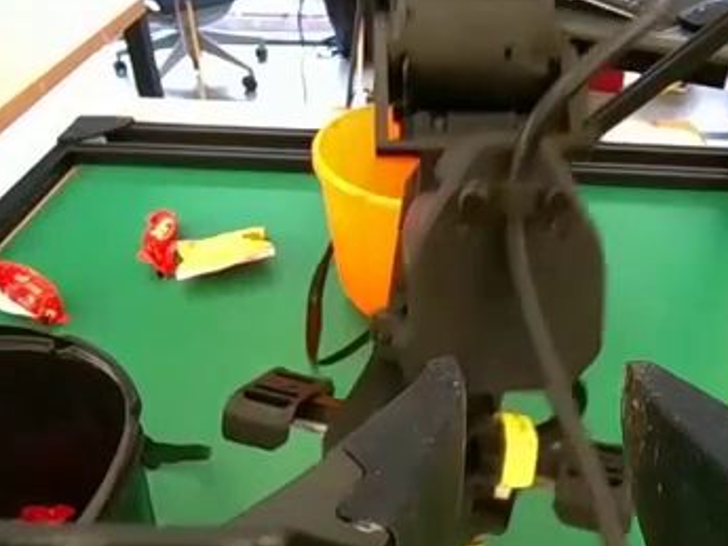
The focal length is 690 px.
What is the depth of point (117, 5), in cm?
106.8
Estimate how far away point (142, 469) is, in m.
0.296
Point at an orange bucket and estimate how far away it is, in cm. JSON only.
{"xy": [361, 222], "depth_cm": 45.4}
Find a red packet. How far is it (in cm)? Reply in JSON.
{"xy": [20, 291], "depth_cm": 52.5}
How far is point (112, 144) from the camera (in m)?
0.730
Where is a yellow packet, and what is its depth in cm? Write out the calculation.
Location: (212, 254)
Edge pixels: (179, 261), (270, 243)
Apparent size = √((270 − 179)² + (261 − 243)²) = 93 px
Actual size ≈ 7.6 cm
Depth = focal length × actual size ÷ apparent size = 690 × 7.6 ÷ 93 = 56.4 cm
